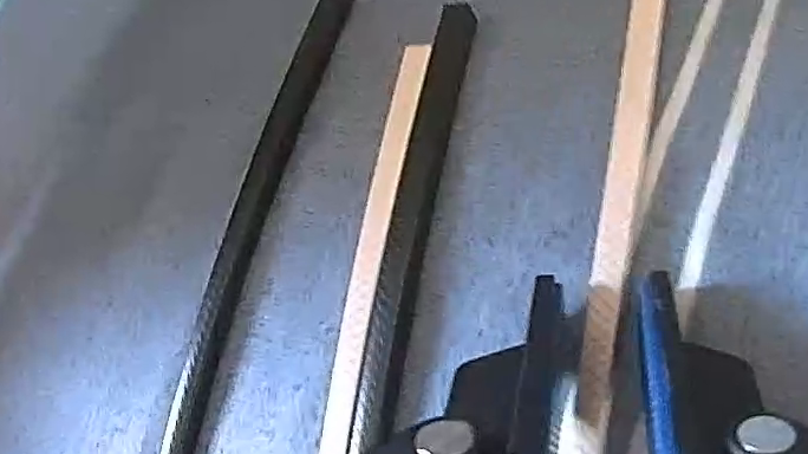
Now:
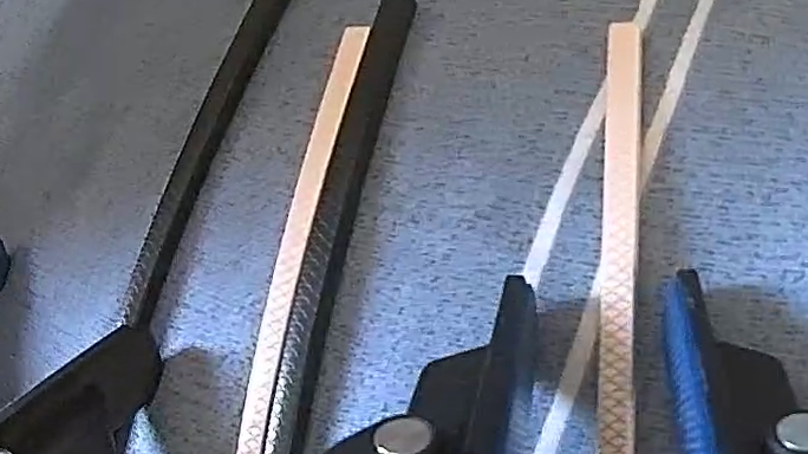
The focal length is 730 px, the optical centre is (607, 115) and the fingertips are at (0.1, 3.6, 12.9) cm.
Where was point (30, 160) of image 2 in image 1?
[87, 190]
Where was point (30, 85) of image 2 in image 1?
[81, 115]
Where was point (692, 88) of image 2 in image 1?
[764, 91]
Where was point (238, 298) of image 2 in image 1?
[311, 326]
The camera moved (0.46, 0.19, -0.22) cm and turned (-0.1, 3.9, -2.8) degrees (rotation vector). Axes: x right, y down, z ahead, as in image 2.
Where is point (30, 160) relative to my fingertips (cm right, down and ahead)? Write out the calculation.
Same point in image 1: (87, 190)
Lens distortion: too large to triangulate
Depth ≈ 15.5 cm
Right of the camera ≈ -16.0 cm
Down from the camera ≈ 1.2 cm
Offset = (right, down, depth) - fingertips = (-16.0, 1.2, 15.5) - (0.1, 3.6, 12.9) = (-16.1, -2.4, 2.6) cm
Would closing now pinch that exact spot? no
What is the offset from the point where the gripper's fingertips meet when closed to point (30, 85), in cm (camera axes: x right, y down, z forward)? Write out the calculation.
Same point in image 1: (81, 115)
Lens distortion: too large to triangulate
Depth ≈ 16.9 cm
Right of the camera ≈ -17.5 cm
Down from the camera ≈ -0.9 cm
Offset = (right, down, depth) - fingertips = (-17.5, -0.9, 16.9) - (0.1, 3.6, 12.9) = (-17.6, -4.5, 4.0) cm
Would closing now pinch that exact spot? no
